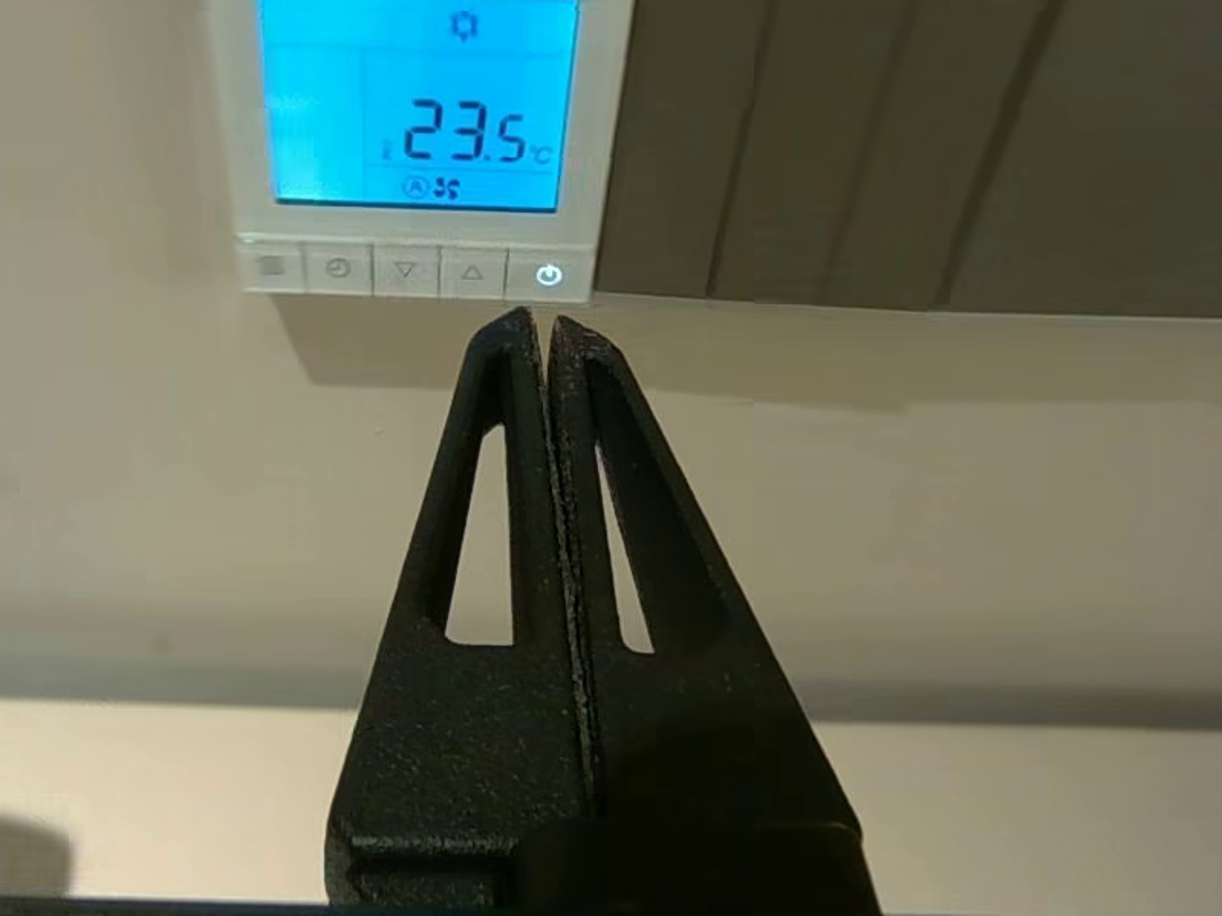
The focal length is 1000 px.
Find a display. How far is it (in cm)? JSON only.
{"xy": [416, 77], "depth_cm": 21.1}
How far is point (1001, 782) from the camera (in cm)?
34.2
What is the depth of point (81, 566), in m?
0.347
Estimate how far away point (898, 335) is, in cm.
27.5
